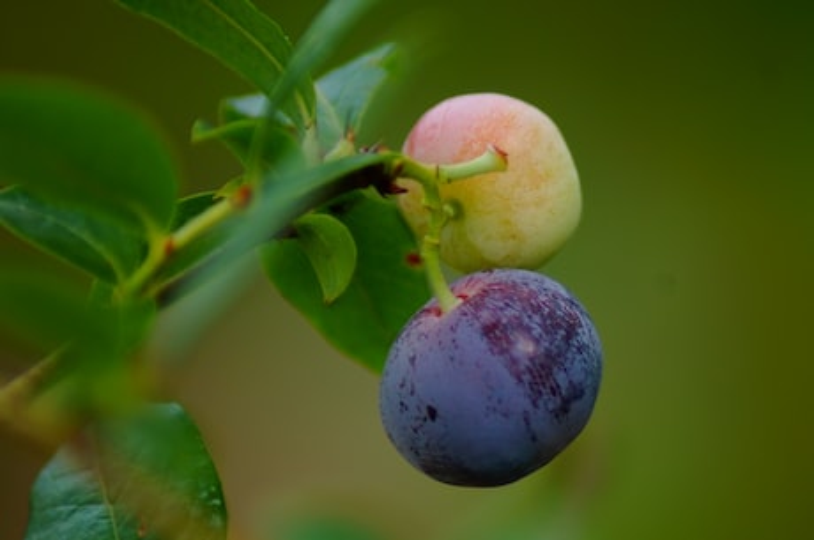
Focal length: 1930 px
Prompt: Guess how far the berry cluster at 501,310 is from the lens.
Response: 4.9in.

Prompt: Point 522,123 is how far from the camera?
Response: 5.4in.

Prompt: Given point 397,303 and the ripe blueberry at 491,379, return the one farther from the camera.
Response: Point 397,303.

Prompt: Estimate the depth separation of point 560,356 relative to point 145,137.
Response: 0.9in.

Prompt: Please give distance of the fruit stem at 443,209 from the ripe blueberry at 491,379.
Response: 0.5in.

